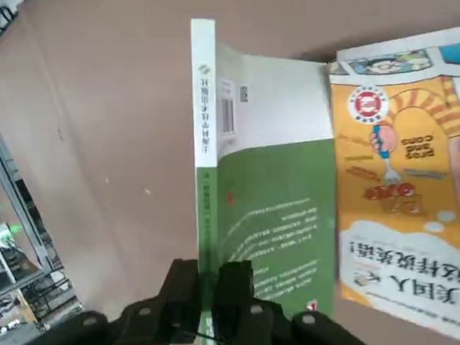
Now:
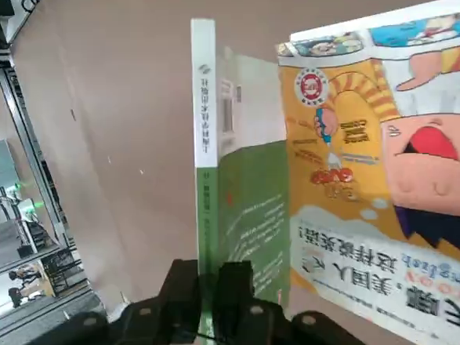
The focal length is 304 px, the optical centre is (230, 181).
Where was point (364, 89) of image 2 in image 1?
[431, 106]
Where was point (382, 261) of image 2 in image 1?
[448, 272]
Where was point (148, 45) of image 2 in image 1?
[156, 61]
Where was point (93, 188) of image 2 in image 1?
[87, 209]
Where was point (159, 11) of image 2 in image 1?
[170, 27]
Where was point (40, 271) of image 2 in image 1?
[18, 297]
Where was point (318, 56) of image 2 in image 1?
[378, 74]
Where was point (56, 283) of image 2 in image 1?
[37, 308]
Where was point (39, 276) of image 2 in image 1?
[17, 303]
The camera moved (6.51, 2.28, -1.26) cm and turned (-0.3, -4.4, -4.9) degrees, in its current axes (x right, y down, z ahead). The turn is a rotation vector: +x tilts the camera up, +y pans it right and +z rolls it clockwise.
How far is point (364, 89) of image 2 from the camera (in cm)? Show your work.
Same point in image 1: (431, 106)
Lens distortion: small
Without the rotation = (431, 106) rotated by (0.3, 4.4, 4.9) degrees = (473, 119)
Parallax in x = 473 - 364 = 109 px
Pixels from centre = 473 - 230 = 243 px
Depth = (focal length · move right - pixels from centre · move ahead) / parallax = (304 · 6.51 - 243 · (-1.26)) / 109 = (1979.04 - (-306.18)) / 109 = 2285.22 / 109 = 21.0 cm
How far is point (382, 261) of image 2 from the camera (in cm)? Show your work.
Same point in image 1: (448, 272)
Lens distortion: small
Without the rotation = (448, 272) rotated by (0.3, 4.4, 4.9) degrees = (476, 296)
Parallax in x = 476 - 382 = 94 px
Pixels from centre = 476 - 230 = 246 px
Depth = (focal length · move right - pixels from centre · move ahead) / parallax = (304 · 6.51 - 246 · (-1.26)) / 94 = (1979.04 - (-309.96)) / 94 = 2289 / 94 = 24.4 cm
